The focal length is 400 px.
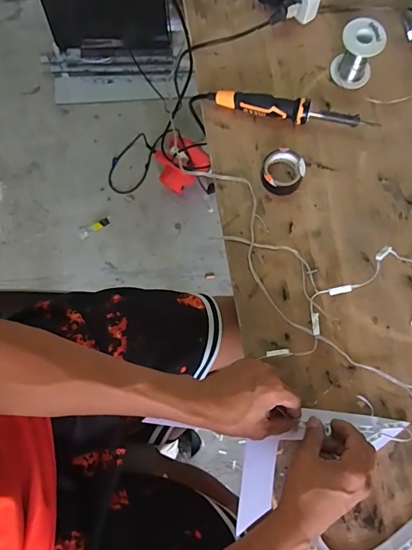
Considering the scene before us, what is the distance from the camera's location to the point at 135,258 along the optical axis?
4.433 feet

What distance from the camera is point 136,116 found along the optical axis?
4.854 feet

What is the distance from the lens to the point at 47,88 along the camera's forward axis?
60.39 inches

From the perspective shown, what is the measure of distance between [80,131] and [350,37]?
114.7cm

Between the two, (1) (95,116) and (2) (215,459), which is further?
(1) (95,116)

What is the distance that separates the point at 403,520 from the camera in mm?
408

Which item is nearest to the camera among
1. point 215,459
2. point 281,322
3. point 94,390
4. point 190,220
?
point 94,390

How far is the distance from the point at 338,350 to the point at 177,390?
0.686 ft

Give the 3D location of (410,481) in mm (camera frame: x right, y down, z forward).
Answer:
(232, 234, 423)

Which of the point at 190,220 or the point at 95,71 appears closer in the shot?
the point at 190,220

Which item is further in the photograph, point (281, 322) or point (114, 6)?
point (114, 6)

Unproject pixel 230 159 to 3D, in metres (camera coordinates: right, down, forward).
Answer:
(0.033, -0.144, 0.555)

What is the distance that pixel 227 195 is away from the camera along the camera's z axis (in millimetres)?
542

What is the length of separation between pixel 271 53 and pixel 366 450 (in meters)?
0.524

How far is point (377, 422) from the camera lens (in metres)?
0.434

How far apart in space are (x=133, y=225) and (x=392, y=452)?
1.113m

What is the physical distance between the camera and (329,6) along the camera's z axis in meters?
0.630

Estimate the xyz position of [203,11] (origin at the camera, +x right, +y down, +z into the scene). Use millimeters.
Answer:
(-1, -358, 625)

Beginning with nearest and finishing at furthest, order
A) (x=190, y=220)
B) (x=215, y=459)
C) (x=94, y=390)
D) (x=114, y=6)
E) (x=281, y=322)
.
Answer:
1. (x=94, y=390)
2. (x=281, y=322)
3. (x=215, y=459)
4. (x=190, y=220)
5. (x=114, y=6)

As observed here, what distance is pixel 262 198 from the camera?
537 mm

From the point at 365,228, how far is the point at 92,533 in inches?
18.97

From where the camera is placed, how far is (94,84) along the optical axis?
154.1 centimetres

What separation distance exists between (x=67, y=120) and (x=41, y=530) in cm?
141.2
